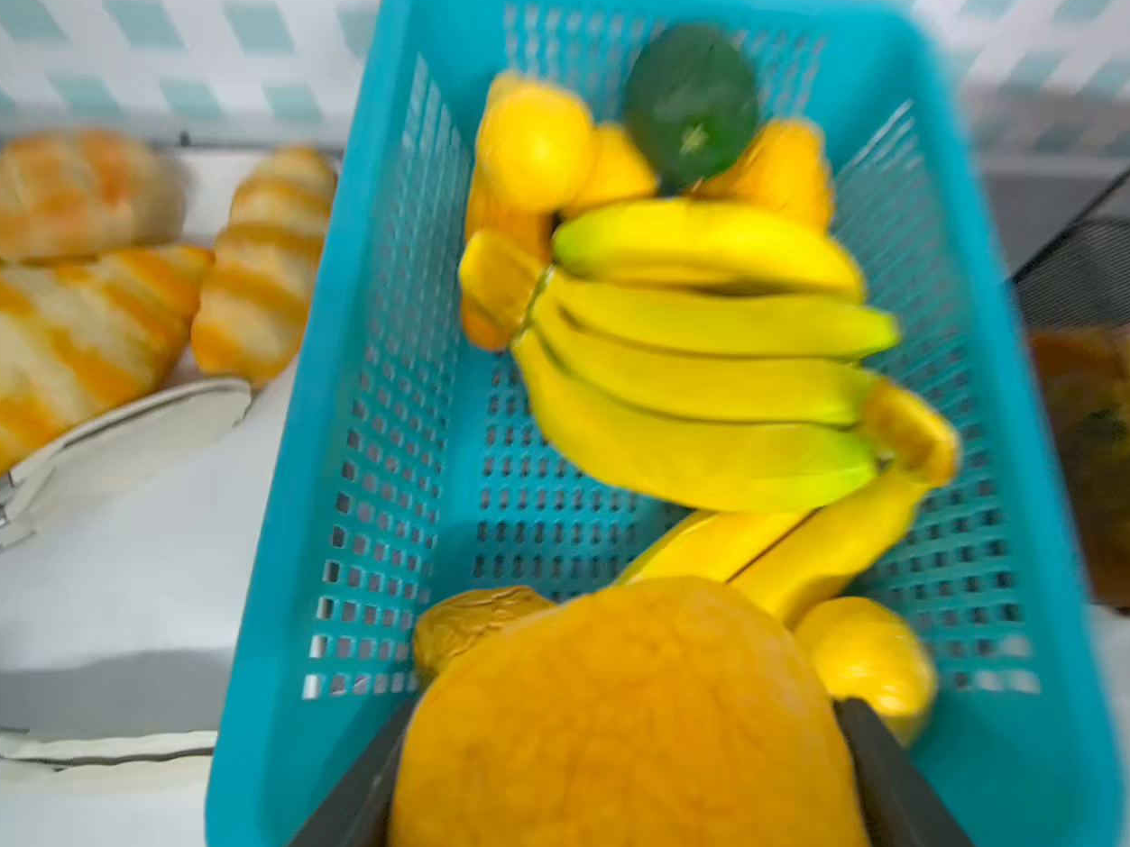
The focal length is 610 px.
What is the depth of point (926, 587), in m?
0.26
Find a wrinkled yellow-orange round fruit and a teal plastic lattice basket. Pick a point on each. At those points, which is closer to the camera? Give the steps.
Wrinkled yellow-orange round fruit: pixel (624, 800), depth ~ 6.2 cm
Teal plastic lattice basket: pixel (426, 499), depth ~ 26.6 cm
Comparison: 6.2 < 26.6
Closer to the camera: wrinkled yellow-orange round fruit
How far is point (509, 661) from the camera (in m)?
0.07
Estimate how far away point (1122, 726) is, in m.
0.20
